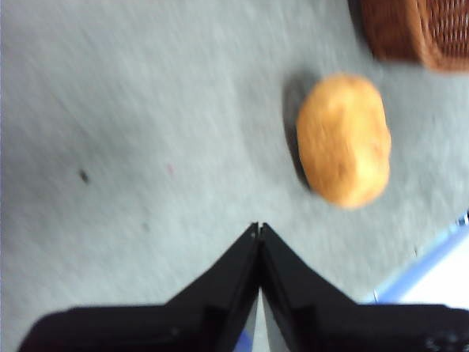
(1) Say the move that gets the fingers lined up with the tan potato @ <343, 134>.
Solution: Right 51mm; up 11mm.
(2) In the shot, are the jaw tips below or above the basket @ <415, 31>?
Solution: Below.
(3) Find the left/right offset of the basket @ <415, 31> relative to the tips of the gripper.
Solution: Right 121mm.
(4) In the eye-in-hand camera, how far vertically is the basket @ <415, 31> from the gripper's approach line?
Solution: Up 69mm.
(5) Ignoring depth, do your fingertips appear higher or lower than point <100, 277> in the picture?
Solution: Higher.
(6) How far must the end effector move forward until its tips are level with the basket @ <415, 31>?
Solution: 183mm.
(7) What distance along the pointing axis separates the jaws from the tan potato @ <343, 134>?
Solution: 94mm.
